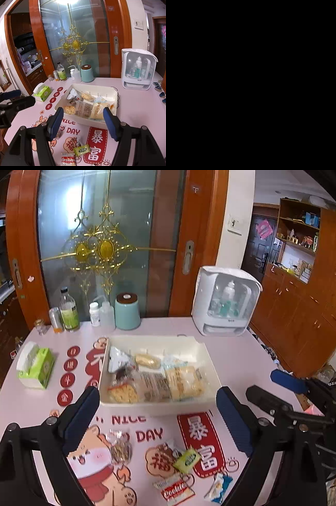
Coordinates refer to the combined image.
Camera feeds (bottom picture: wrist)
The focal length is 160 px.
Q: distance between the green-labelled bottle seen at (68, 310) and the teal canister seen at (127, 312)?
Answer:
24.6 cm.
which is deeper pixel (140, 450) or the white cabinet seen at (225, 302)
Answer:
The white cabinet seen at (225, 302).
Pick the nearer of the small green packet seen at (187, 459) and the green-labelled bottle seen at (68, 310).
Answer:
The small green packet.
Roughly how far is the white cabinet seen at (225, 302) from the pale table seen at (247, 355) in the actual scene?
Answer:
25.5 cm.
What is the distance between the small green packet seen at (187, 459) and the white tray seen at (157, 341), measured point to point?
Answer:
37.1 cm.
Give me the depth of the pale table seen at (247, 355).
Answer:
63.9 cm.
